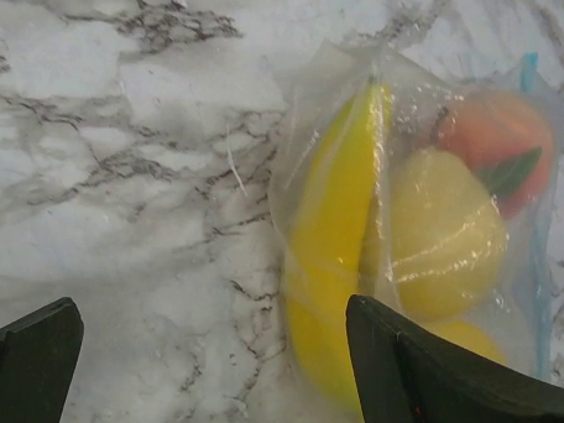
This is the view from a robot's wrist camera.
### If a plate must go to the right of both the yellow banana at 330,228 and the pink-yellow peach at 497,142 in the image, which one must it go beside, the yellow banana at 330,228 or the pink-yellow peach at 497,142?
The pink-yellow peach

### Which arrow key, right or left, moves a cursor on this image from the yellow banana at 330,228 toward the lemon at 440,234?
Right

